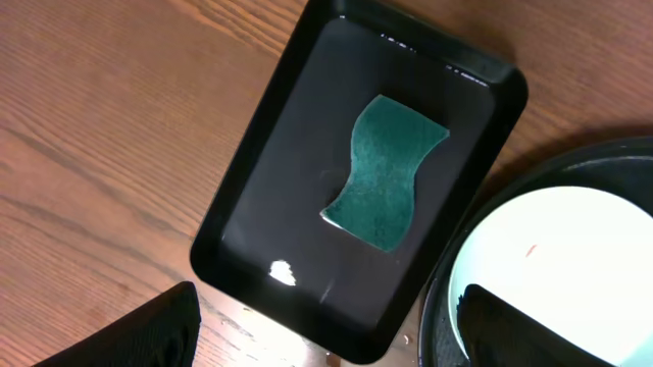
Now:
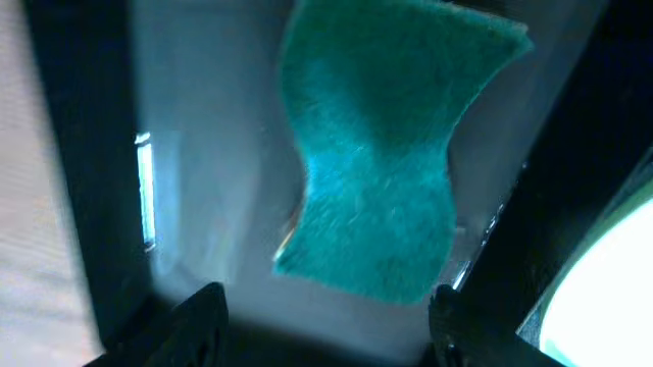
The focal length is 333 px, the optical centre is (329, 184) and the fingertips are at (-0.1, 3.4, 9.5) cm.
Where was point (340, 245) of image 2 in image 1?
[359, 205]
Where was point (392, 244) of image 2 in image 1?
[384, 209]
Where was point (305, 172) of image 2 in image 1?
[351, 170]
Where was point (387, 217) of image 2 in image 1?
[385, 194]
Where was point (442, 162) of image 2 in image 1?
[412, 179]
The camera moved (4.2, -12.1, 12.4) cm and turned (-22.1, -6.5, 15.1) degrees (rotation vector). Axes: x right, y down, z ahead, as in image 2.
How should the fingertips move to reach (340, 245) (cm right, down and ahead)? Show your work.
Match in image 1: (359, 205)
Lens distortion: small
Without the rotation = (359, 205) rotated by (22.1, 6.5, -15.1) degrees = (387, 58)
Disparity in y = 58 - 245 = -187 px
Pixels from centre = 58 - 184 = -126 px
Depth = (focal length * move down - pixels from centre * move ahead) / disparity = (333 * (-12.1) - (-126) * 12.4) / (-187) = (-4029.3 - (-1562.4)) / (-187) = -2466.9 / (-187) = 13.2 cm
Right of the camera = (x - centre x) * depth / focal length = (340 - 329) * 13.2 / 333 = 0.4 cm
Down from the camera = (y - centre y) * depth / focal length = (245 - 184) * 13.2 / 333 = 2.4 cm
From the fingertips = (right, down, depth) - fingertips = (0.4, 2.4, 13.2) - (-0.1, 3.4, 9.5) = (0.5, -1.0, 3.7) cm
Between the fingers? no
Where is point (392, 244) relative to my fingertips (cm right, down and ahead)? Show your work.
Match in image 1: (384, 209)
Lens distortion: small
Without the rotation = (384, 209) rotated by (22.1, 6.5, -15.1) degrees = (415, 55)
Disparity in y = 55 - 244 = -189 px
Pixels from centre = 55 - 184 = -129 px
Depth = (focal length * move down - pixels from centre * move ahead) / disparity = (333 * (-12.1) - (-129) * 12.4) / (-189) = (-4029.3 - (-1599.6)) / (-189) = -2429.7 / (-189) = 12.9 cm
Right of the camera = (x - centre x) * depth / focal length = (392 - 329) * 12.9 / 333 = 2.4 cm
Down from the camera = (y - centre y) * depth / focal length = (244 - 184) * 12.9 / 333 = 2.3 cm
From the fingertips = (right, down, depth) - fingertips = (2.4, 2.3, 12.9) - (-0.1, 3.4, 9.5) = (2.5, -1.1, 3.4) cm
Between the fingers? no
